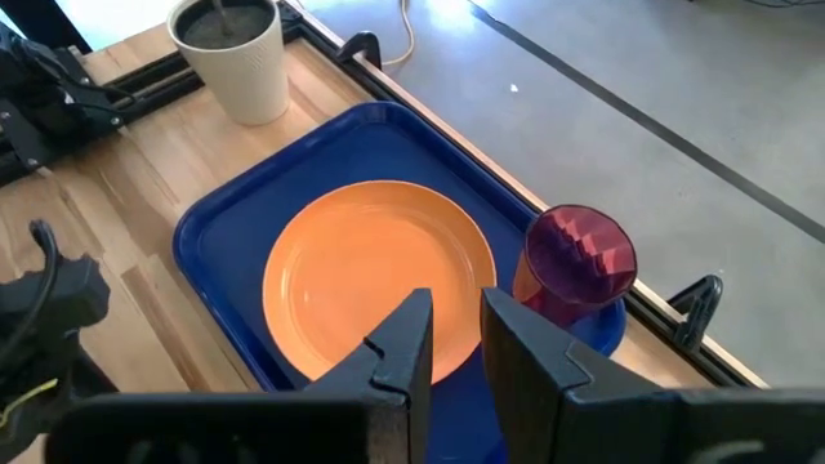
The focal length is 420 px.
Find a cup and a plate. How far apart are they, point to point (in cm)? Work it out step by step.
Cup: pixel (236, 59), depth ≈ 48.9 cm
Plate: pixel (382, 240), depth ≈ 50.4 cm
Gap in the image plane ≈ 27.3 cm
Depth gap = 50.4 − 48.9 = 1.5 cm
Distance = √(gap in the image plane² + depth gap²) = √(27.3² + 1.5²) = 27.3 cm
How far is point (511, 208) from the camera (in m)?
0.523
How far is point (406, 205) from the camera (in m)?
0.516
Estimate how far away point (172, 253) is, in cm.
50.0
